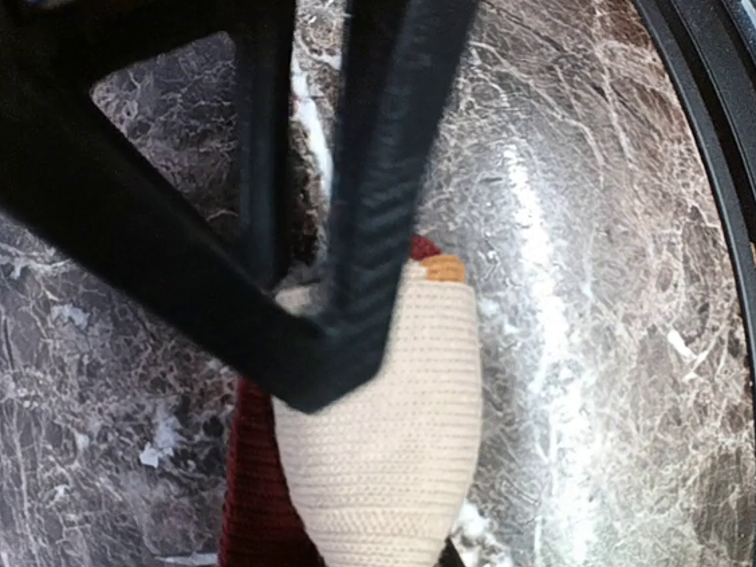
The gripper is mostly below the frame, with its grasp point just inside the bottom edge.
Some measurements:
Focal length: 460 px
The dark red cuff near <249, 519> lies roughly 3.0 cm from the fingertips.
